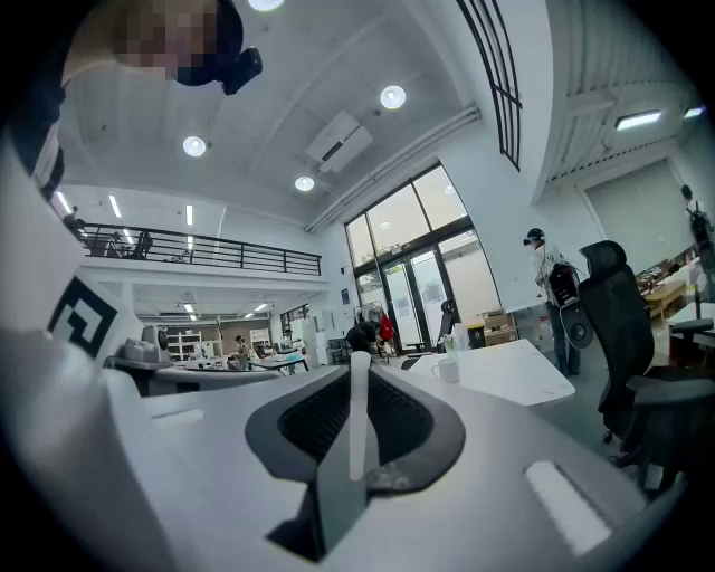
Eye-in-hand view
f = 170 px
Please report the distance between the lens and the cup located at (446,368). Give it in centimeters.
about 66.1 centimeters
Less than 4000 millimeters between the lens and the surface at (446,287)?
yes
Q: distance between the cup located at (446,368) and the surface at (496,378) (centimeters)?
about 21.8 centimeters
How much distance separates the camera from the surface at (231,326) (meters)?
about 6.457 meters
